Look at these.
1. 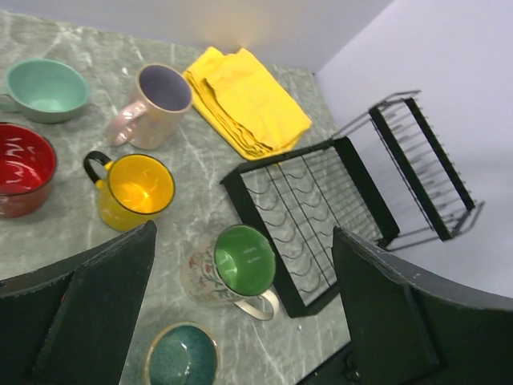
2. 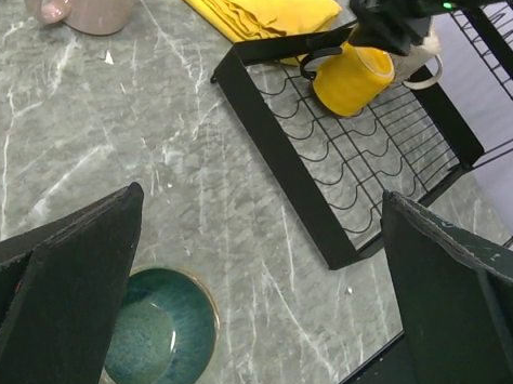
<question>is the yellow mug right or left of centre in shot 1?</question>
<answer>left</answer>
